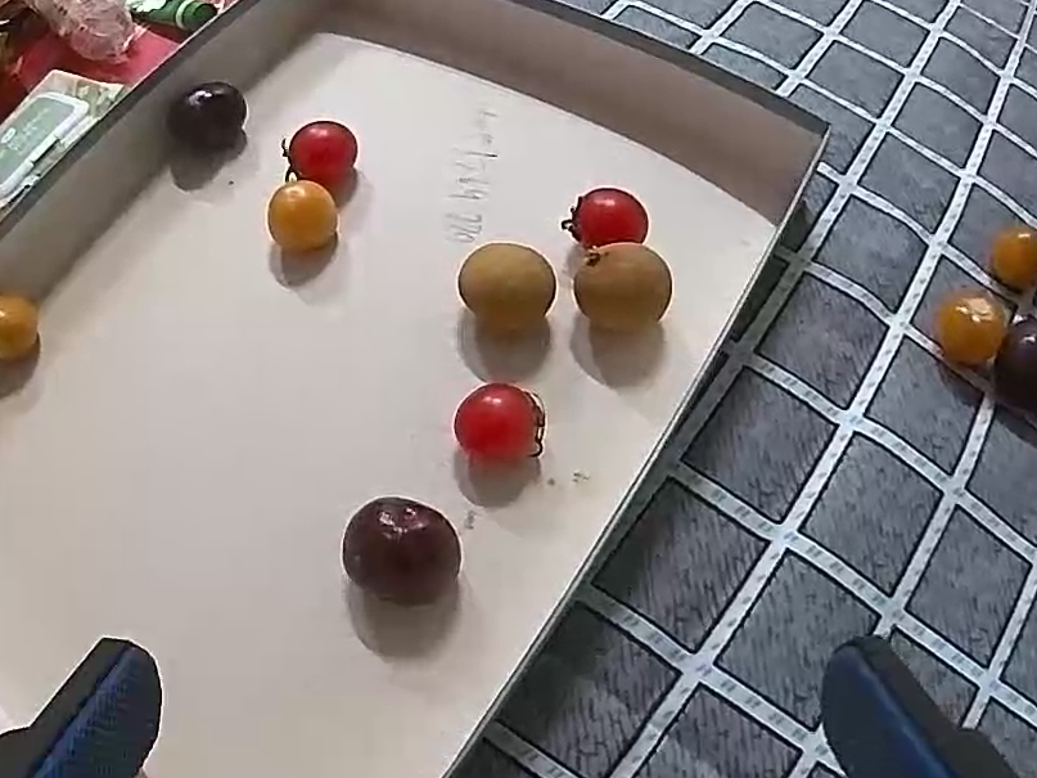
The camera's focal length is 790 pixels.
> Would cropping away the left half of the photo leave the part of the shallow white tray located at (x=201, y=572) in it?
No
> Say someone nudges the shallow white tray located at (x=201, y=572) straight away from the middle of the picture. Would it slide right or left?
Left
